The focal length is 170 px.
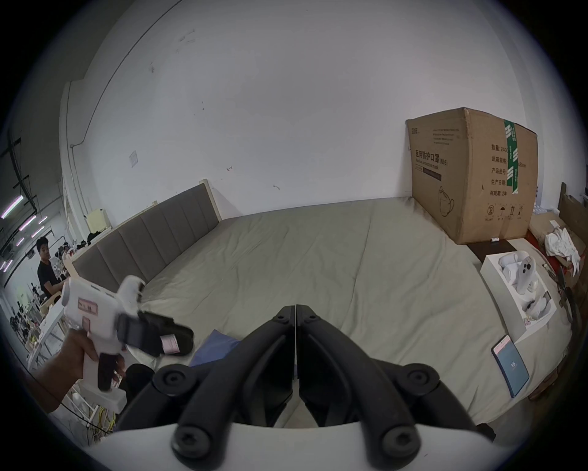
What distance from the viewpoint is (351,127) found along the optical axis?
2.902 feet

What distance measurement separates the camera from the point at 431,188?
0.66 metres

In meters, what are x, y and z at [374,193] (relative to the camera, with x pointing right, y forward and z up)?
(0.530, 1.046, 0.274)

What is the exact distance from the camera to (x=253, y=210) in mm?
1326

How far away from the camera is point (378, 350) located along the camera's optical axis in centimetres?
28.3

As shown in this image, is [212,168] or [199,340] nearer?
[199,340]

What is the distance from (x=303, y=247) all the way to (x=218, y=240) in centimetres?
57.9

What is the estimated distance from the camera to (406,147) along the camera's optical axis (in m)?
0.85

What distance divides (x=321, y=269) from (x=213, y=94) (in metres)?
1.39

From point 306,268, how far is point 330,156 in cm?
75.9

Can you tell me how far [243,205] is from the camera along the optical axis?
4.352 ft

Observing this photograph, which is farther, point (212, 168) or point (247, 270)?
point (212, 168)

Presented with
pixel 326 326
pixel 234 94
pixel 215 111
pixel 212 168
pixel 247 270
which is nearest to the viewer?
pixel 326 326

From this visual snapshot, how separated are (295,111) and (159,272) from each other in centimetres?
128.2

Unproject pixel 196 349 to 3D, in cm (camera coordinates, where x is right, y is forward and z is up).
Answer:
(-26.7, 35.8, -31.1)

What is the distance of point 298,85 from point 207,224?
118.4cm

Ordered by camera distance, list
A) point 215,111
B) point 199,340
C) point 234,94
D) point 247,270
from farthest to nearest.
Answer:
point 215,111
point 234,94
point 247,270
point 199,340

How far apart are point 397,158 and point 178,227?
1.49 m

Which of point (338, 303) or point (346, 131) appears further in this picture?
point (346, 131)

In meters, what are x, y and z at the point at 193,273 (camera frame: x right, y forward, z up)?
(-0.477, 0.725, -0.181)

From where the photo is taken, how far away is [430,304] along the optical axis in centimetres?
32.9

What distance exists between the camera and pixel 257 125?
3.275 feet

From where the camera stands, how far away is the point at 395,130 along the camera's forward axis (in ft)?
2.68
